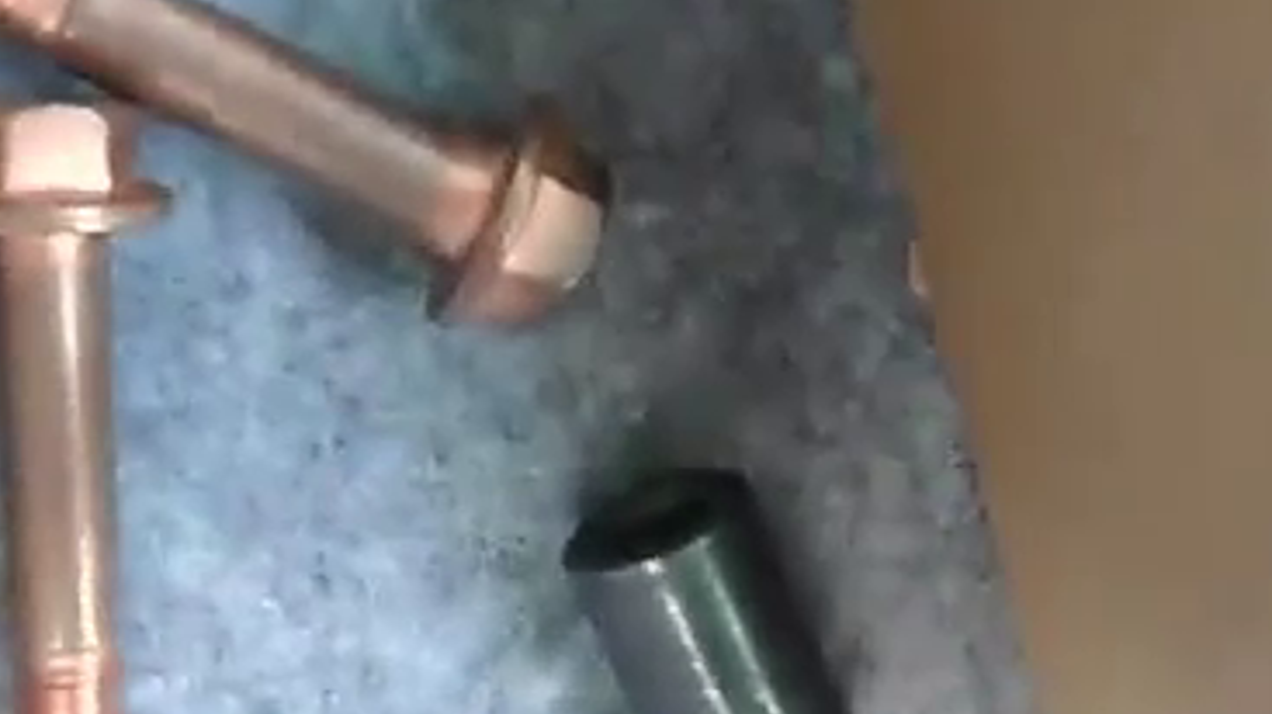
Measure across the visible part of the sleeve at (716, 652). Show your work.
Physical span ≈ 1.9 cm
Opposite edges: (630, 696), (806, 607)
Apparent span = sqrt((806 - 630)^2 + (696 - 607)^2) = 197 px
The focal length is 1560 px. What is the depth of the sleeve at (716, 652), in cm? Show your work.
Depth = focal length * physical span / apparent span = 1560 * 1.9 / 197 = 15.0 cm
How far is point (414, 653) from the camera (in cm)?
15.0
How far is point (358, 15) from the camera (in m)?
0.133
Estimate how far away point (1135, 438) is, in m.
0.120
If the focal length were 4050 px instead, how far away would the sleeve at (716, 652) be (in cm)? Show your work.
Depth = focal length * physical span / apparent span = 4050 * 1.9 / 197 = 39.1 cm
